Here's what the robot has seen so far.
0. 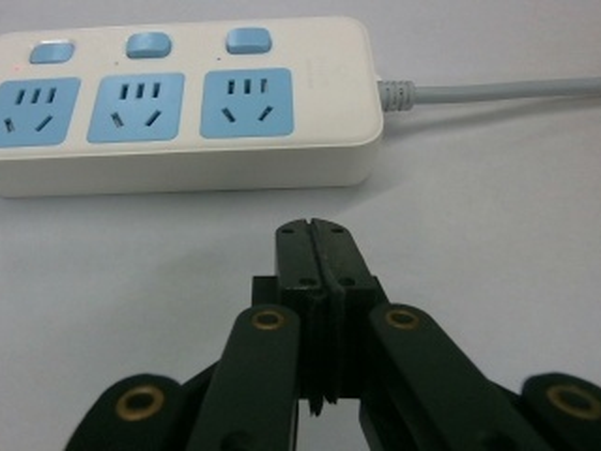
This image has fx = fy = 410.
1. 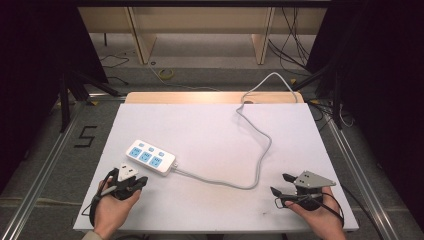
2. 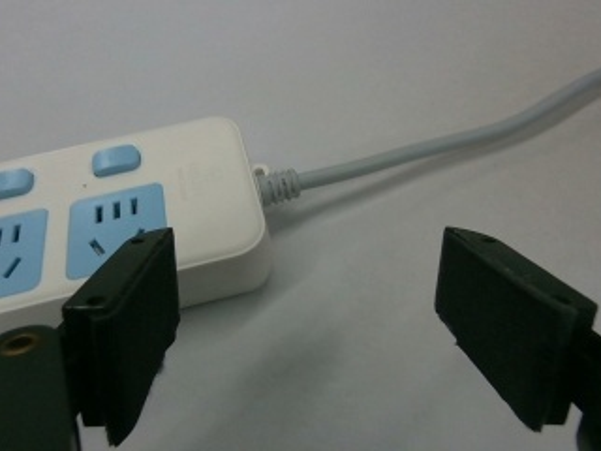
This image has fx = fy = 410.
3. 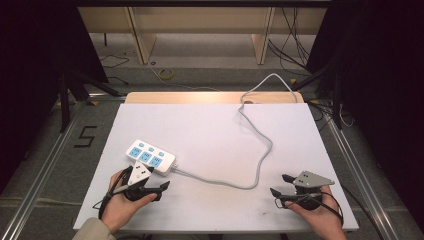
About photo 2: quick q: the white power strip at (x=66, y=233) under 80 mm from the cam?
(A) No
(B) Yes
(A) No
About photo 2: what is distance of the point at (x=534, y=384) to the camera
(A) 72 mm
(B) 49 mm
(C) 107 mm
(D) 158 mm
(A) 72 mm
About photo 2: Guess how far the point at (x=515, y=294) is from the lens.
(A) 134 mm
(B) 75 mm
(B) 75 mm
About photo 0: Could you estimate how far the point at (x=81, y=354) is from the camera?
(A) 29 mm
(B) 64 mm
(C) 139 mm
(C) 139 mm
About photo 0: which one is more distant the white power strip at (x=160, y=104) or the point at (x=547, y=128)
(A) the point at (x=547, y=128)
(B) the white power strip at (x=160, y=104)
(A) the point at (x=547, y=128)
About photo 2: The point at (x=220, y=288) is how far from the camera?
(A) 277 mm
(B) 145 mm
(B) 145 mm
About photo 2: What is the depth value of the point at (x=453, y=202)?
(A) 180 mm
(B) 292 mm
(A) 180 mm
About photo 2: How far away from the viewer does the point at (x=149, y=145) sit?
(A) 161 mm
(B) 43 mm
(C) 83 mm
(A) 161 mm
